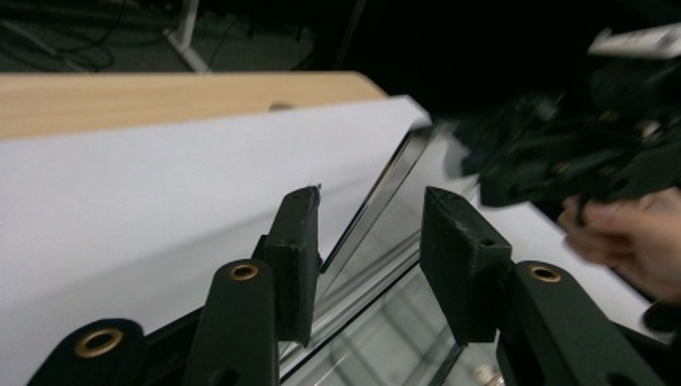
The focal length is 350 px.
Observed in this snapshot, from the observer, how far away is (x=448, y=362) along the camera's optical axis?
0.245 meters

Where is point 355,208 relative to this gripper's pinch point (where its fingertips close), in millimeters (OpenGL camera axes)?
(4, -7, -208)

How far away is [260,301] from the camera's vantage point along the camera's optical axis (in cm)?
5.7

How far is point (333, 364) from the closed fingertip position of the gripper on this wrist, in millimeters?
134

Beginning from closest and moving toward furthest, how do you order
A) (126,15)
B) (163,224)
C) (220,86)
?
1. (163,224)
2. (220,86)
3. (126,15)

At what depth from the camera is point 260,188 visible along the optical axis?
283 millimetres

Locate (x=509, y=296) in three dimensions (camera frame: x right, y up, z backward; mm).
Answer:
(33, -20, -67)

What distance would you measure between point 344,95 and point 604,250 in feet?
1.260

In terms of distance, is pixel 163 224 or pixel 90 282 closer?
pixel 90 282

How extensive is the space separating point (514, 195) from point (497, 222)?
0.232m

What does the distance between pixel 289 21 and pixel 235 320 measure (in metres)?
2.590

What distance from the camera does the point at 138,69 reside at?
142.4 cm

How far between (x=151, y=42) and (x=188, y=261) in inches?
68.49

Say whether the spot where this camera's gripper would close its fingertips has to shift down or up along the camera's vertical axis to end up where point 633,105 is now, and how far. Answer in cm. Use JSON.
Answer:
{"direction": "up", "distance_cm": 6.3}

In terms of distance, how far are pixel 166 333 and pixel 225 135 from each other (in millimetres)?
270

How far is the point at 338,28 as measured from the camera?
4.648ft

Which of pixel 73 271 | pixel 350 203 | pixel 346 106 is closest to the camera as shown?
pixel 73 271

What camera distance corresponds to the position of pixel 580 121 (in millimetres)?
254

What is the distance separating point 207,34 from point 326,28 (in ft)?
2.593

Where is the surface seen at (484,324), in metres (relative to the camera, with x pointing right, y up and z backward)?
(0.031, -0.028, -0.075)

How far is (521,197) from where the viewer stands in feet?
0.700

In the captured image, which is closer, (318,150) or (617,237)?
(617,237)

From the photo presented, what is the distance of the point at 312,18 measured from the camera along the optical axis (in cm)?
239.0

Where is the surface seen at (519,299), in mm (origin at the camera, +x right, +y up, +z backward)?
(32, -19, -62)

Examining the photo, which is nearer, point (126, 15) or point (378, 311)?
point (378, 311)

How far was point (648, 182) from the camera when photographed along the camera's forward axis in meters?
0.203

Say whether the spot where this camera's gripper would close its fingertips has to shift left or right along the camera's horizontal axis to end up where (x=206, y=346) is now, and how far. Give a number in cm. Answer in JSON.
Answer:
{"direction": "left", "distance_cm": 2.8}
